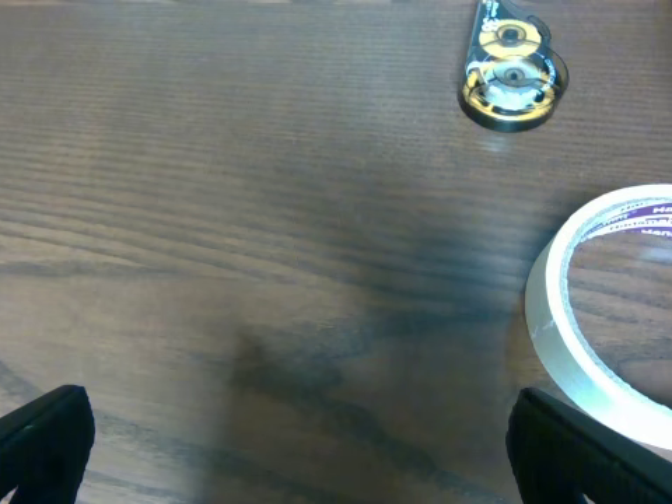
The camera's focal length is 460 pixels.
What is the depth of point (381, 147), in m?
0.220
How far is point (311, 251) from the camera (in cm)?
20.1
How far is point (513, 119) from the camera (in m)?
0.209
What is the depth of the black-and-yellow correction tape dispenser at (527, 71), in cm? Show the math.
Actual size ~ 4.8 cm
Edges: (466, 57), (567, 80)
Apparent size = sqrt((567 - 466)**2 + (80 - 57)**2) = 104 px
Distance = focal length * actual size / apparent size = 460 * 4.8 / 104 = 21.2 cm
